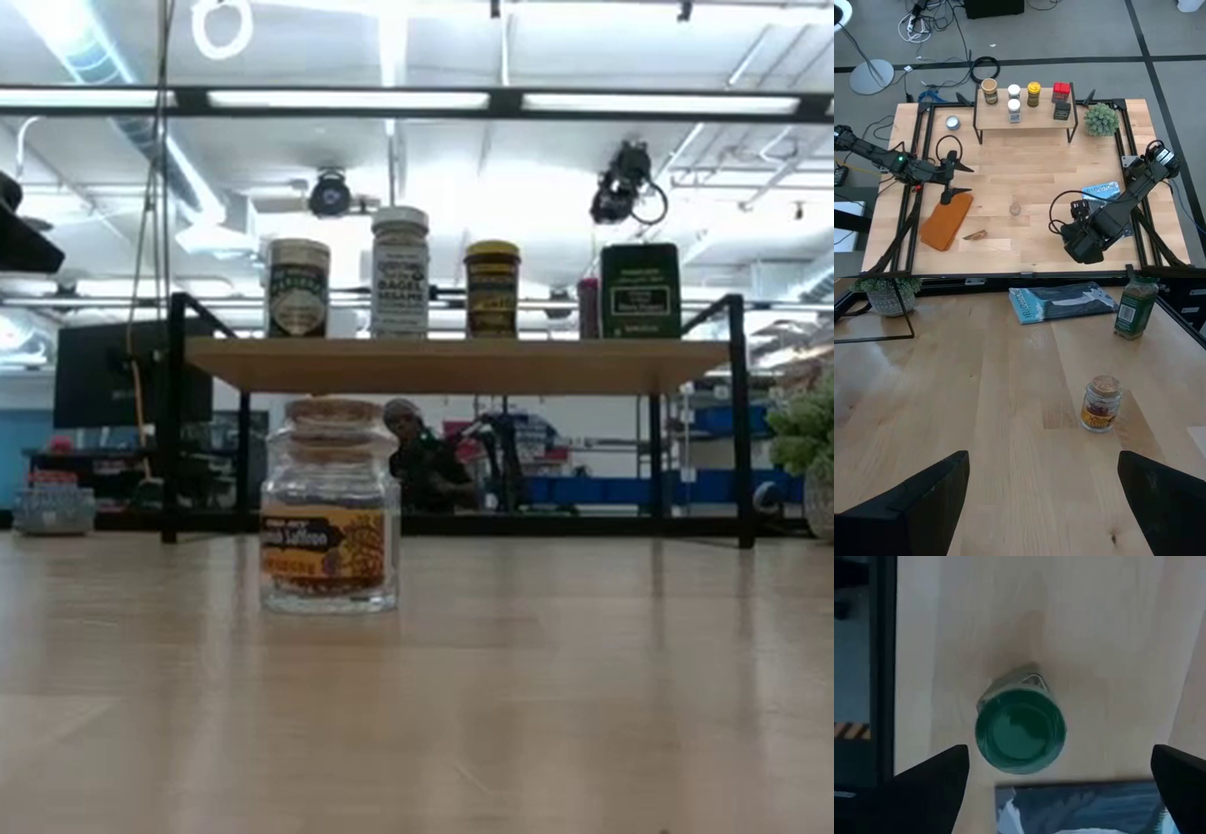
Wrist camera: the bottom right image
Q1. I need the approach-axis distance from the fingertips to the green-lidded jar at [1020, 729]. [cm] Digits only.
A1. 1.9

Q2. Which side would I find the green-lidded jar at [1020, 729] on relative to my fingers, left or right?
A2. left

